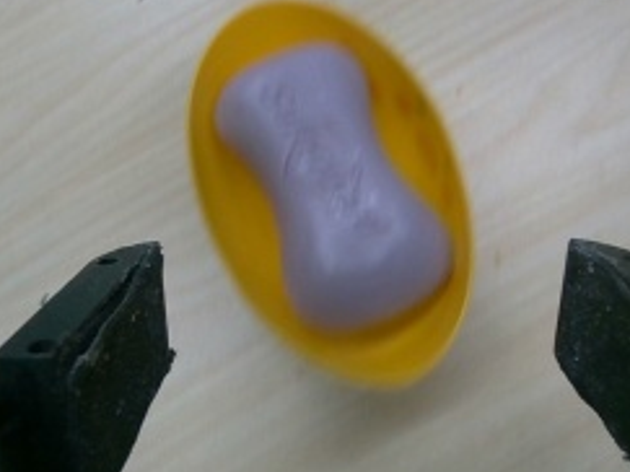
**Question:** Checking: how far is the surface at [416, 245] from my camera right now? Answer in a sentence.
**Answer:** The surface at [416, 245] lies at roughly 160mm from the camera.

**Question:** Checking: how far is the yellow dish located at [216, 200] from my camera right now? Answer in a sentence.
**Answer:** The yellow dish located at [216, 200] lies at roughly 169mm from the camera.

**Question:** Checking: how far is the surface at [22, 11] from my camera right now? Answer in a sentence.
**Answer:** The surface at [22, 11] lies at roughly 257mm from the camera.

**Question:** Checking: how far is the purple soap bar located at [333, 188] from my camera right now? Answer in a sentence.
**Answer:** The purple soap bar located at [333, 188] lies at roughly 162mm from the camera.

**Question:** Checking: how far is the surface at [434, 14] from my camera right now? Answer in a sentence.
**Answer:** The surface at [434, 14] lies at roughly 241mm from the camera.

